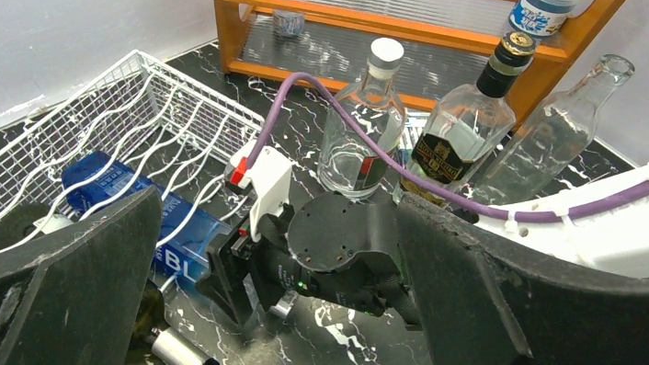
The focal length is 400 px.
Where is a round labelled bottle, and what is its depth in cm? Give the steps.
Location: (472, 119)
Edge pixels: (453, 90), (506, 133)
Apparent size = sqrt((506 - 453)^2 + (133 - 90)^2) = 68 px
Real size: about 6.7 cm
Depth = focal length * real size / apparent size = 400 * 6.7 / 68 = 39.4 cm
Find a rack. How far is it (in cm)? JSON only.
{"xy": [366, 1], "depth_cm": 59.2}
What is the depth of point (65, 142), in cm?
58.6
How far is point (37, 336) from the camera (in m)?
0.07
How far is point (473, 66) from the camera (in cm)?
72.3
